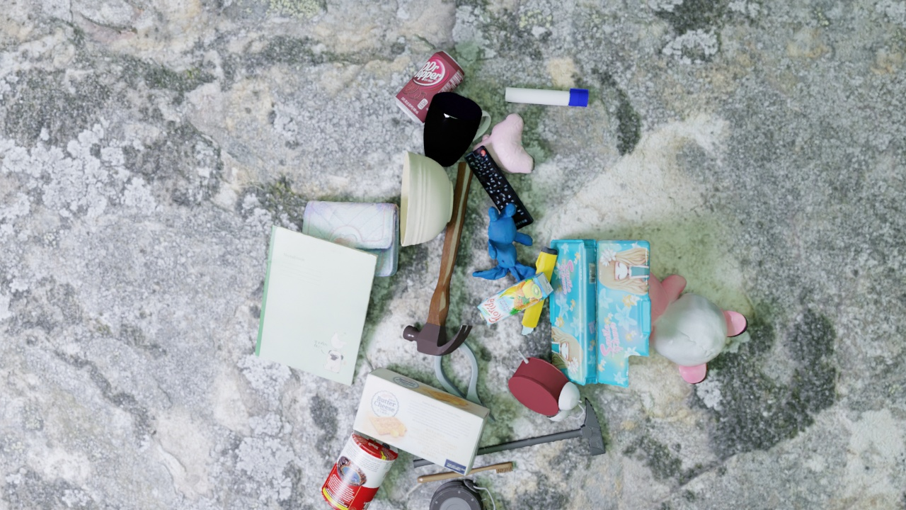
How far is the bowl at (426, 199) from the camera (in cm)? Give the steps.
Edges: (413, 152), (407, 246)
Real size ~ 15.0 cm
Size in the image = sqrt((413 - 407)**2 + (246 - 152)**2) = 94 px
Focal length ~ 650 px
Depth = focal length * real size / size in the image = 650 * 15.0 / 94 = 103.7 cm
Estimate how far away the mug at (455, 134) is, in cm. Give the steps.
Edges: (448, 92), (448, 166)
Real size ~ 12.1 cm
Size in the image = 166 - 92 = 74 px
Depth = focal length * real size / size in the image = 650 * 12.1 / 74 = 106.3 cm
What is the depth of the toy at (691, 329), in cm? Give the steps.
Edges: (647, 280), (724, 346)
Real size ~ 16.1 cm
Size in the image = sqrt((724 - 647)**2 + (346 - 280)**2) = 101 px
Depth = focal length * real size / size in the image = 650 * 16.1 / 101 = 103.6 cm
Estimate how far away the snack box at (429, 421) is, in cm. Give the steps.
Edges: (361, 397), (479, 443)
Real size ~ 20.8 cm
Size in the image = sqrt((479 - 361)**2 + (443 - 397)**2) = 127 px
Depth = focal length * real size / size in the image = 650 * 20.8 / 127 = 106.5 cm
